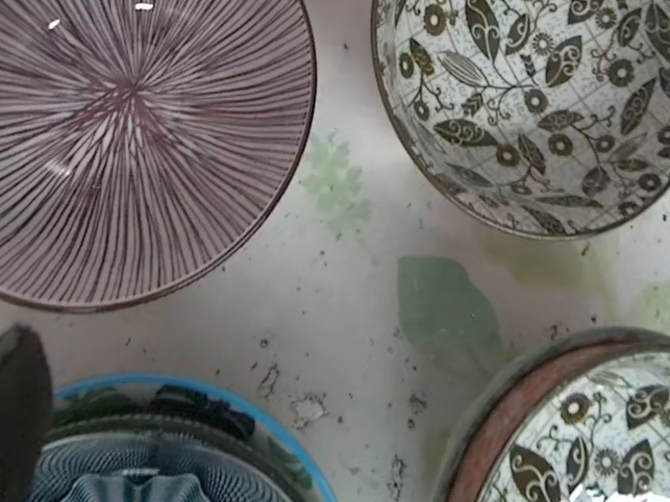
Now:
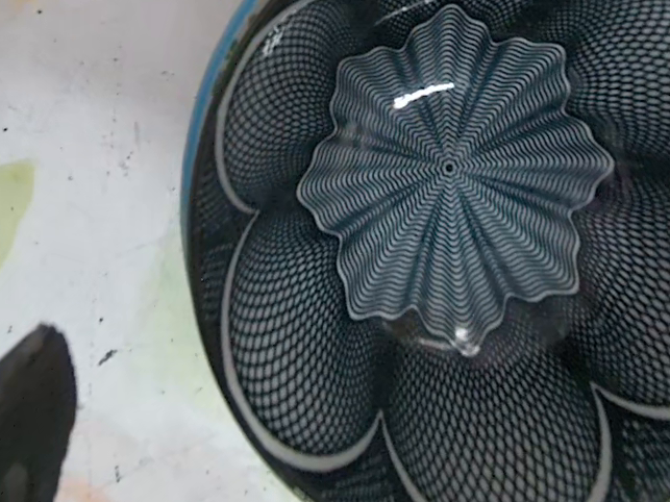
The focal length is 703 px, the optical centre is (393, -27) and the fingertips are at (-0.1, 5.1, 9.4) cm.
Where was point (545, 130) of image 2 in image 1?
out of view
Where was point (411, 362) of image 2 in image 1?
out of view
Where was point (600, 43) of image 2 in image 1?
[216, 474]
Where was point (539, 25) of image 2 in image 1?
[167, 465]
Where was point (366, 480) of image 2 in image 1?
out of view
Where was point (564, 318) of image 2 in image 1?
out of view
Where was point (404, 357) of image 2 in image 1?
out of view
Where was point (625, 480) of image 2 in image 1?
out of view
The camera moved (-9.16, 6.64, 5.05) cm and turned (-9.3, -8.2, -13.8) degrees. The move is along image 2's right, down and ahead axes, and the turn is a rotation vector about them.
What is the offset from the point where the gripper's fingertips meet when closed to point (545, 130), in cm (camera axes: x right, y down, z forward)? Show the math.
Match in image 1: out of view, so can't triangulate
Estimated depth ≈ 17.4 cm
Right of the camera ≈ 3.8 cm
Down from the camera ≈ 3.6 cm
From the fingertips = (right, down, depth) - fingertips = (3.8, 3.6, 17.4) - (-0.1, 5.1, 9.4) = (3.9, -1.5, 8.0) cm
Between the fingers? no
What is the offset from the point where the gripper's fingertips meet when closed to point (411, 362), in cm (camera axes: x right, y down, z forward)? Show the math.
Match in image 1: out of view, so can't triangulate
Estimated depth ≈ 15.6 cm
Right of the camera ≈ 0.4 cm
Down from the camera ≈ 8.1 cm
From the fingertips = (right, down, depth) - fingertips = (0.4, 8.1, 15.6) - (-0.1, 5.1, 9.4) = (0.5, 3.0, 6.2) cm
Between the fingers? no
